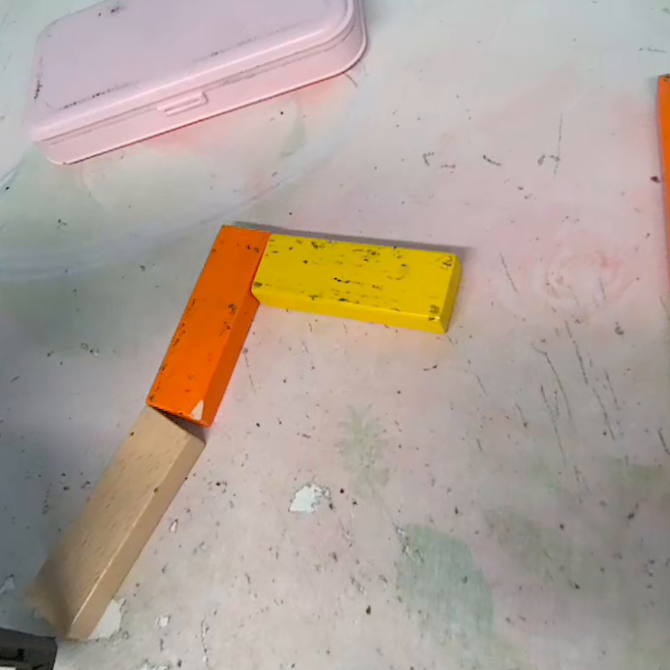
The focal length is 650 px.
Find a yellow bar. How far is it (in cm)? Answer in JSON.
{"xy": [343, 279], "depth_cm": 28.5}
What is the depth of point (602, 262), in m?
0.27
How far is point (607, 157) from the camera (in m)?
0.28
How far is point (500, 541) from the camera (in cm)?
23.8
